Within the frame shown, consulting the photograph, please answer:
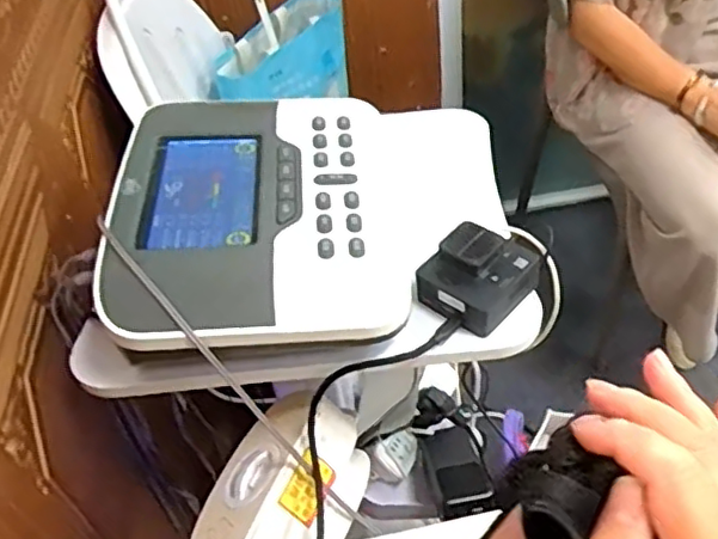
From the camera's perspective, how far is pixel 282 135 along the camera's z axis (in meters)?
0.667

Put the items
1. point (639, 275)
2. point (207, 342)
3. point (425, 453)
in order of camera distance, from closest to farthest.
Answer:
point (207, 342)
point (425, 453)
point (639, 275)

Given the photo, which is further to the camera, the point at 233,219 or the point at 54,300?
the point at 54,300

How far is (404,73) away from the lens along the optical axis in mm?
1442

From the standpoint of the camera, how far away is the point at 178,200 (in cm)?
61.5

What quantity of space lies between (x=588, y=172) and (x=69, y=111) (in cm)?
116.1

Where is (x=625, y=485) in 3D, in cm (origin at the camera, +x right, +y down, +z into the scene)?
(9.2, 7.5, 24.3)

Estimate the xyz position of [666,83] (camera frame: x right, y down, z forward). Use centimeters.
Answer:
(43.6, -26.5, 99.0)

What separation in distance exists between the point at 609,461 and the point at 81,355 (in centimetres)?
46.0

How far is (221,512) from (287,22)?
0.863 meters

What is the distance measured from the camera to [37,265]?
63.9 centimetres

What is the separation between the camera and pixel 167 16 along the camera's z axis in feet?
3.569

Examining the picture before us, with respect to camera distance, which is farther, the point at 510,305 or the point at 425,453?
the point at 425,453

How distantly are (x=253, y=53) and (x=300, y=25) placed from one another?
91mm

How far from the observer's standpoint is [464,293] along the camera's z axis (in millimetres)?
545

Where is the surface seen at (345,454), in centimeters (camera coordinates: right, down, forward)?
(-1.1, 16.2, 63.0)

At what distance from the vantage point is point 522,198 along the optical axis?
1608mm

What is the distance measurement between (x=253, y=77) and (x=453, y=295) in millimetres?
681

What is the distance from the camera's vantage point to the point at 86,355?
587mm

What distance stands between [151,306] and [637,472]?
1.234 ft

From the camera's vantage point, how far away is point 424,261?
0.580 meters

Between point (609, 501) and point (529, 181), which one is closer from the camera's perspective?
point (609, 501)

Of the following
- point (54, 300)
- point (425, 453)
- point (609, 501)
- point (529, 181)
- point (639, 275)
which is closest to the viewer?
point (609, 501)
